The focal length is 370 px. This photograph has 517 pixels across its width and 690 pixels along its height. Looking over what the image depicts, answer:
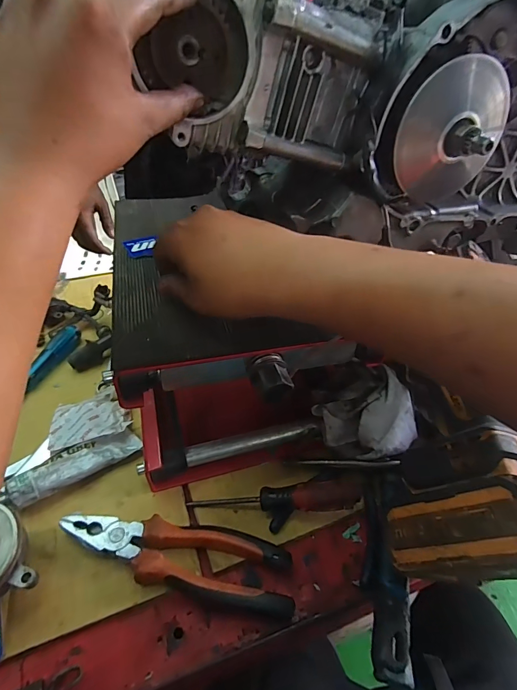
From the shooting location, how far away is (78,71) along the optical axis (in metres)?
0.187

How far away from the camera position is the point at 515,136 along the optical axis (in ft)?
1.211

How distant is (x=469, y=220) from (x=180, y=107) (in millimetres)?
287

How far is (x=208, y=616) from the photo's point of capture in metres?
0.290

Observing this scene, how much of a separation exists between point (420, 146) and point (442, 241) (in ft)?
0.372

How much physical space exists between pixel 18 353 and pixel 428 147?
32.4 centimetres

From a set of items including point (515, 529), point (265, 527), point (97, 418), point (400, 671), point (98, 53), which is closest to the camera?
point (98, 53)

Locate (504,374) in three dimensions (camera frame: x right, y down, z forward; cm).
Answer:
(12.4, 1.5, 18.7)

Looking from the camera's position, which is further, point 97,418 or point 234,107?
point 97,418

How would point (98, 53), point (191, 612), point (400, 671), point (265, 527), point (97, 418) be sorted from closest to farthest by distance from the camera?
point (98, 53)
point (400, 671)
point (191, 612)
point (265, 527)
point (97, 418)

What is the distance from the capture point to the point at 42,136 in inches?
7.54

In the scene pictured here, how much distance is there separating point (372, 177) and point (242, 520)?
0.312 metres

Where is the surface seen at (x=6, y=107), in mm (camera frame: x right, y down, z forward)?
(-134, -126, 197)

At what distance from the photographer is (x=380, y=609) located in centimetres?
27.3

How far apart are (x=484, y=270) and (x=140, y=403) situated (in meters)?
0.244

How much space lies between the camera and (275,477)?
14.97 inches

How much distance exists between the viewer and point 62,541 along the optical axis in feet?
1.063

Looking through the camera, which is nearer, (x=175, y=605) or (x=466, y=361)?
(x=466, y=361)

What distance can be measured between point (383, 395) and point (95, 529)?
28.5cm

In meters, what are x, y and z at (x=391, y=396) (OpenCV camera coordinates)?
(0.127, 0.049, 0.352)

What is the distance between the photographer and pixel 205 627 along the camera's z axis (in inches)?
11.24

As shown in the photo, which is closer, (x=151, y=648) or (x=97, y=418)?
(x=151, y=648)

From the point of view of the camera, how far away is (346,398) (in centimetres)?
36.3
